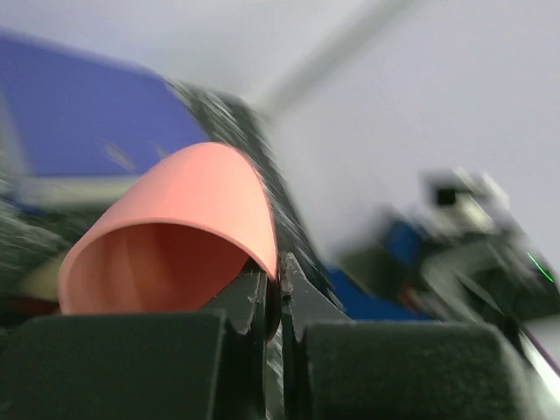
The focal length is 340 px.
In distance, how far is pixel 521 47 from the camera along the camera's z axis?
2.169 ft

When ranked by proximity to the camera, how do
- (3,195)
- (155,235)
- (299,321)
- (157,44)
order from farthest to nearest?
1. (157,44)
2. (3,195)
3. (155,235)
4. (299,321)

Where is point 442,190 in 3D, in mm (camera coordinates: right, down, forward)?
(186, -26, 391)

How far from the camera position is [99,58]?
587 millimetres

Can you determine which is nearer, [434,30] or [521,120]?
[521,120]

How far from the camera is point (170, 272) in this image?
15.6 centimetres

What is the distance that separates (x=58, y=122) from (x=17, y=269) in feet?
0.610

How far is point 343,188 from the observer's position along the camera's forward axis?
898 millimetres

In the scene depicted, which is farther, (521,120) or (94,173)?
(521,120)

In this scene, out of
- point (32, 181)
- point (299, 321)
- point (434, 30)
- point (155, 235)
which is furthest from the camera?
point (434, 30)

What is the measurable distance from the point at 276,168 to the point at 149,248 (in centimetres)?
75.3

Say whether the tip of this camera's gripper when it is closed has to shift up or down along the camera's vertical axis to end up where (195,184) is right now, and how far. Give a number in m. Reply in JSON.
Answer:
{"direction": "up", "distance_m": 0.029}

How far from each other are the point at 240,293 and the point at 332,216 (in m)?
0.844

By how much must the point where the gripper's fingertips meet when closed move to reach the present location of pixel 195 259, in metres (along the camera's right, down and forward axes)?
(-0.040, 0.003, 0.016)

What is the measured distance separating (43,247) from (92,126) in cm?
17.3

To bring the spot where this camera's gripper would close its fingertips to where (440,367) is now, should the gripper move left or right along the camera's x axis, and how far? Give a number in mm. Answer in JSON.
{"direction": "right", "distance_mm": 17}

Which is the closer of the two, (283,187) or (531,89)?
(531,89)

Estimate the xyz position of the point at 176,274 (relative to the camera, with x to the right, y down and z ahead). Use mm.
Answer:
(-48, 28, 157)

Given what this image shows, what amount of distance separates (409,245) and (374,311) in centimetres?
45.6

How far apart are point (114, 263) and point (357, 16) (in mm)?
849

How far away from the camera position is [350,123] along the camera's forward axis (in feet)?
2.871

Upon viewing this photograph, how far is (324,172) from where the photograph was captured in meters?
0.928

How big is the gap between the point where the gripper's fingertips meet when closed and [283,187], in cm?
73.3

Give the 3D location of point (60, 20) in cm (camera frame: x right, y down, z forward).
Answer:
(-33.0, -28.9, 50.6)

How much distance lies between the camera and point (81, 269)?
4.65 inches

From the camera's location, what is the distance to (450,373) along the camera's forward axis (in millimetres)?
31

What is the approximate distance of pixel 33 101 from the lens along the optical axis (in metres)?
0.430
